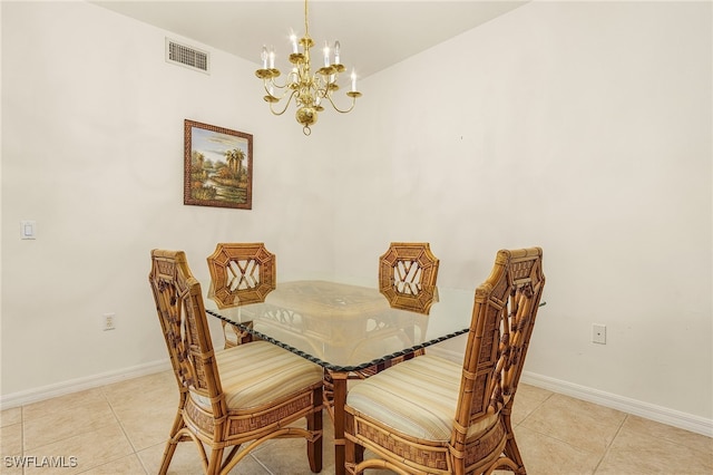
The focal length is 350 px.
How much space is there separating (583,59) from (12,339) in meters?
4.08

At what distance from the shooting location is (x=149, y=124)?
2.71m

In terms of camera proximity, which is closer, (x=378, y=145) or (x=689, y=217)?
(x=689, y=217)

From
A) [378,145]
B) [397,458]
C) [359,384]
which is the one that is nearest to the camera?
[397,458]

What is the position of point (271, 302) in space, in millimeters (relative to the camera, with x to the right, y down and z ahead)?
(-462, 353, 1870)

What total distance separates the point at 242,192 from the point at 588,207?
2770mm

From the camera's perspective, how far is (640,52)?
2.07 m

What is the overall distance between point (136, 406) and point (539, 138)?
10.6 ft

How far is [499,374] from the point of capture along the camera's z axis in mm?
1093

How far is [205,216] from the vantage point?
303 cm

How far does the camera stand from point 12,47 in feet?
7.09

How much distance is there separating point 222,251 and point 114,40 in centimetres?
177

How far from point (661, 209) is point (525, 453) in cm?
157

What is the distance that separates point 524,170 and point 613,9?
1.07m

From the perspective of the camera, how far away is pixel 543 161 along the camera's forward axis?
2.44 metres

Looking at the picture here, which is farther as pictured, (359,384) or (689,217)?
(689,217)

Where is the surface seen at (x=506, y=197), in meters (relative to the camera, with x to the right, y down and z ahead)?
(1.14, -0.30, 2.63)

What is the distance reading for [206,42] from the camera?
2.98 m

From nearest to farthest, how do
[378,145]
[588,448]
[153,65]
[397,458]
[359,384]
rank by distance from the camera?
[397,458]
[359,384]
[588,448]
[153,65]
[378,145]

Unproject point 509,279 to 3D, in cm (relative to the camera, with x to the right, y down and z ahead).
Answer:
(44, 12, 100)

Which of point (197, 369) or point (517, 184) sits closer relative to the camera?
point (197, 369)

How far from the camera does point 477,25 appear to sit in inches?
109

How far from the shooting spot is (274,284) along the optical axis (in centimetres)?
241
